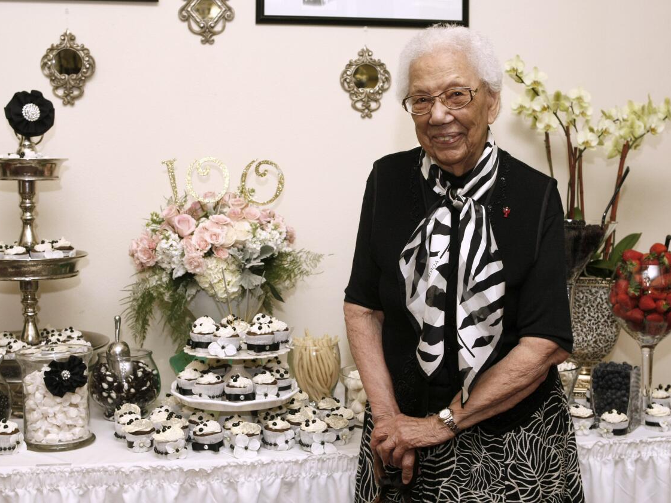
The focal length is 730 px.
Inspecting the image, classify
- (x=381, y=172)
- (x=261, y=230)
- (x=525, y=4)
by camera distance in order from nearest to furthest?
(x=381, y=172) < (x=261, y=230) < (x=525, y=4)

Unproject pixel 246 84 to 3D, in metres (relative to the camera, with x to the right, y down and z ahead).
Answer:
(-0.26, -0.49, 2.15)

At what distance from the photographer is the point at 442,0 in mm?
2198

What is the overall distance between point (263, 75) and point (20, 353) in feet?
3.38

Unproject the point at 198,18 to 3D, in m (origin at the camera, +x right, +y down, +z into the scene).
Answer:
(-0.39, -0.67, 2.10)

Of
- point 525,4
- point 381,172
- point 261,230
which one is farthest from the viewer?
point 525,4

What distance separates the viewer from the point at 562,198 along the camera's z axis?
7.62 ft

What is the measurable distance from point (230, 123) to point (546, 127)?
0.91 meters

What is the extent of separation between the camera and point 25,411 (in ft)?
5.38

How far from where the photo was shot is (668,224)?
93.0 inches

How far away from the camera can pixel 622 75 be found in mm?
2312

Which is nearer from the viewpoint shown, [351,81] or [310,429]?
[310,429]

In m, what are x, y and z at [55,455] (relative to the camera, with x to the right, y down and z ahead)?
(-0.61, 0.45, 1.60)

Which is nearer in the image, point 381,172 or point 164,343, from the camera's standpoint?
point 381,172

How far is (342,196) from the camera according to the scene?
2.22 metres

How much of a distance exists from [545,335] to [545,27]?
1.28m

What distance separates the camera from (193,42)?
212cm

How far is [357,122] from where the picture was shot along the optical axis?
7.25ft

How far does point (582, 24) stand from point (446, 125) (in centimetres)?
116

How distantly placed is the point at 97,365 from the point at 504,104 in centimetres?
142

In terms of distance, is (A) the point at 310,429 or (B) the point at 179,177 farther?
(B) the point at 179,177

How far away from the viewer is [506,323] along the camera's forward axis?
1.41 metres

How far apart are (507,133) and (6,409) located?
5.26 ft
